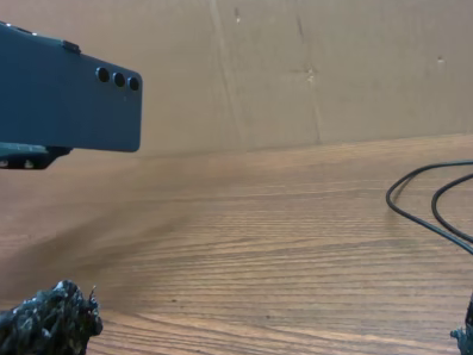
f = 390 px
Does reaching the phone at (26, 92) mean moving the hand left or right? Left
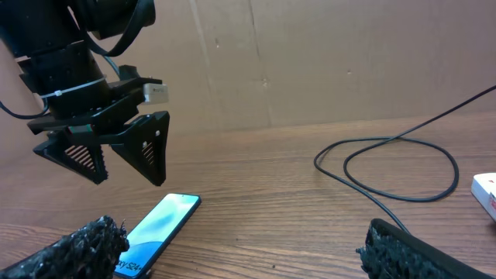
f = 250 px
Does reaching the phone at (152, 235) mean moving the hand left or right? Left
